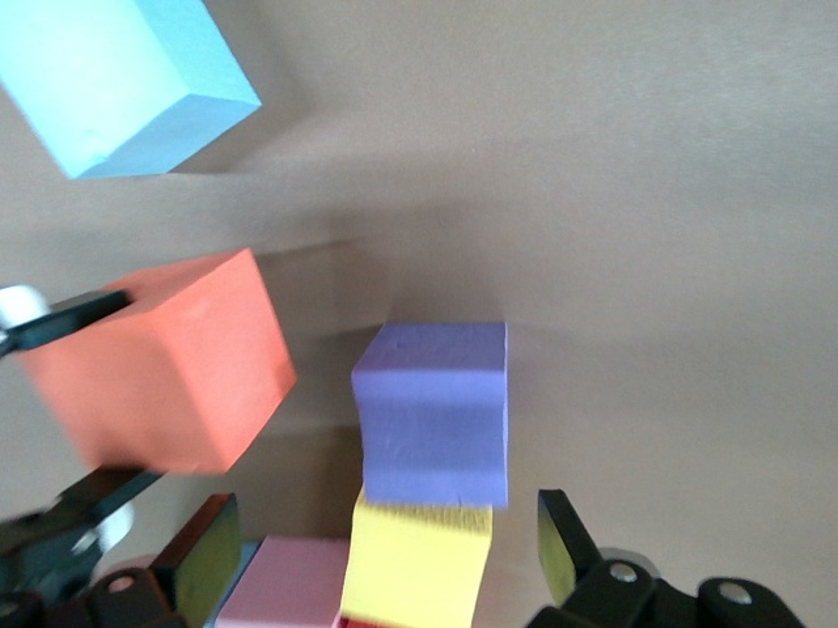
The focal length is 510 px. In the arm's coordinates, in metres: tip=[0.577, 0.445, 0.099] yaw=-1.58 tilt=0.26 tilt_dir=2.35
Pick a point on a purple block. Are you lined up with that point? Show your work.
Purple block: pixel (432, 412)
Going straight down, the gripper lands at: (407, 450)
Offset right in the picture: about 0.010 m
Offset up in the picture: about 0.017 m
Picture right, in the arm's axes = (cos(yaw), sin(yaw)) = (cos(-1.58), sin(-1.58)) = (-0.009, -1.000)
Picture up, in the arm's axes = (-sin(yaw), cos(yaw)) = (1.000, -0.009)
Move = offset right * picture right + offset up * picture up = 0.010 * (-0.009, -1.000) + 0.017 * (1.000, -0.009) = (0.017, -0.010) m
Target = tip + move = (0.577, 0.445) + (0.017, -0.010) = (0.594, 0.435) m
Length of the move = sqrt(0.017^2 + (-0.010)^2) = 0.01972 m
Lined up (within 0.02 m)? 0.01972 < 0.02, so yes
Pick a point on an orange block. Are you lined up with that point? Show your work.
Orange block: pixel (164, 360)
Going straight down, the gripper lands at: (407, 450)
Offset right in the picture: about -0.082 m
Offset up in the picture: about 0.040 m
Picture right, in the arm's axes = (cos(yaw), sin(yaw)) = (cos(-1.58), sin(-1.58)) = (-0.009, -1.000)
Picture up, in the arm's axes = (-sin(yaw), cos(yaw)) = (1.000, -0.009)
Move = offset right * picture right + offset up * picture up = -0.082 * (-0.009, -1.000) + 0.040 * (1.000, -0.009) = (0.041, 0.082) m
Target = tip + move = (0.577, 0.445) + (0.041, 0.082) = (0.618, 0.527) m
Length of the move = sqrt(0.041^2 + 0.082^2) = 0.092 m
Lined up (within 0.02 m)? 0.092 >= 0.02, so no
